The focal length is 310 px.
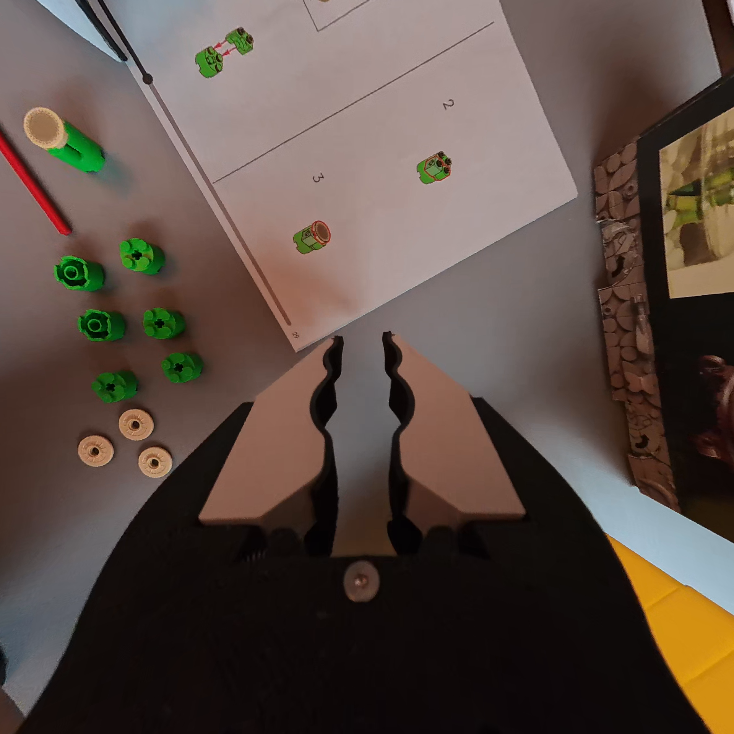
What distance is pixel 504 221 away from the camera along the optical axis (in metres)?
0.168

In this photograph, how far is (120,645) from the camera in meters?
0.046

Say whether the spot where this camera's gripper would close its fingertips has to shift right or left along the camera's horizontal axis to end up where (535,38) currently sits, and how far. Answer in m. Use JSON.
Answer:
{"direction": "right", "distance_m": 0.087}

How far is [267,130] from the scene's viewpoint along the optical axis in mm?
156

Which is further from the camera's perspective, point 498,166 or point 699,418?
point 498,166

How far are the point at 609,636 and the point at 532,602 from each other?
0.041ft

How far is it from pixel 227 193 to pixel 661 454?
0.265 meters

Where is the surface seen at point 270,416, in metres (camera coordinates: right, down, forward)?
(-0.028, 0.014, 0.089)

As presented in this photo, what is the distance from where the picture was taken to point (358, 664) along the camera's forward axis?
4.2cm

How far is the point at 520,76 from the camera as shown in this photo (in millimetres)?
159

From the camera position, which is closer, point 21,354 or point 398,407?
point 398,407

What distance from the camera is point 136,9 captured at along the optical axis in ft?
0.476

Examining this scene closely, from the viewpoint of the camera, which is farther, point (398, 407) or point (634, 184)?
point (634, 184)

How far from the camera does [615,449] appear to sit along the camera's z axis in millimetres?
187

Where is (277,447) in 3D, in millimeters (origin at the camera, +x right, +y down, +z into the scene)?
(-23, 21, 79)

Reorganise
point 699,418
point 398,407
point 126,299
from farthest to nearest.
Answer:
1. point 126,299
2. point 699,418
3. point 398,407

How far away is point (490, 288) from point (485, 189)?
0.170 ft

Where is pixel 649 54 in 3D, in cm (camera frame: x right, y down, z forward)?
(14.7, -16.2, 16.0)

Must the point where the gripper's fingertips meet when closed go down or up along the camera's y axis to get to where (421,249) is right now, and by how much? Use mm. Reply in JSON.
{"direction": "up", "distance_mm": 51}

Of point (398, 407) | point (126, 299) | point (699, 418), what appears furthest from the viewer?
point (126, 299)

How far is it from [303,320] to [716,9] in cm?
27.1

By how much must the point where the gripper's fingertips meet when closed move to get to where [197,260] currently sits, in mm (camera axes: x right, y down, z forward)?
(-88, -43, 9)

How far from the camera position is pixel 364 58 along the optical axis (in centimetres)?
15.4

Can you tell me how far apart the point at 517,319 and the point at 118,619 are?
189mm

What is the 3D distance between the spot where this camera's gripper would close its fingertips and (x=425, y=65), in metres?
0.143

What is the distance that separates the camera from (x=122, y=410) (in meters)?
0.170

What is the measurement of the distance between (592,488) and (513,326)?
113 millimetres
